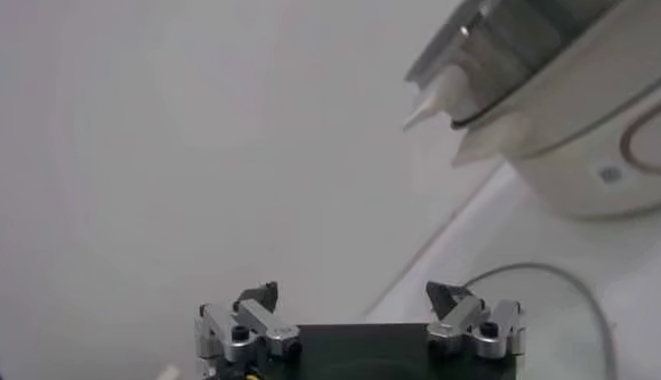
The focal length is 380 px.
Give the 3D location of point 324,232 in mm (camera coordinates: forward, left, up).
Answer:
(685, 11, -77)

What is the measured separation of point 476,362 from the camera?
0.482 feet

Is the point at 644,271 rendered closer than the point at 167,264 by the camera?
Yes

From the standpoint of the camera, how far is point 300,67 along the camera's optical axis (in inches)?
26.16

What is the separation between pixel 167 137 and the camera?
0.69m

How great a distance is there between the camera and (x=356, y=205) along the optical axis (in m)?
0.68

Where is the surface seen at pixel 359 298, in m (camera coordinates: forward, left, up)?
(0.690, -0.053, -0.201)

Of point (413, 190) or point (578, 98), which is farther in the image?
point (413, 190)

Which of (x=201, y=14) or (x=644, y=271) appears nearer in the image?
(x=644, y=271)

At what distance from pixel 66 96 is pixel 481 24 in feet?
2.35

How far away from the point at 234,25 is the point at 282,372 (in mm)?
649

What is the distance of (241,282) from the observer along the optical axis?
0.70 metres

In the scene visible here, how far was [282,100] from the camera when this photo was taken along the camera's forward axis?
2.200 ft

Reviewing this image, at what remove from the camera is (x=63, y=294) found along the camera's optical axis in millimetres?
713

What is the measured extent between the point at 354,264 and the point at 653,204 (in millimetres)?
470

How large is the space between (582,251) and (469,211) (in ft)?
0.97

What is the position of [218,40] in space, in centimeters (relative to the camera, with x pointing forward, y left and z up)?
(66.6, 19.7, 26.2)

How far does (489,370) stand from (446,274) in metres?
0.40

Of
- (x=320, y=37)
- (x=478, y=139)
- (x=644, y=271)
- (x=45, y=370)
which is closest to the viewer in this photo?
(x=644, y=271)

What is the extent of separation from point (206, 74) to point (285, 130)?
0.568 feet

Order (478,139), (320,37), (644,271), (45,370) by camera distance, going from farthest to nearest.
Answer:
(45,370) > (320,37) > (478,139) > (644,271)

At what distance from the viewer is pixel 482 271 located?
0.45 meters

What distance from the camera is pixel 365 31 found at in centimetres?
65.3
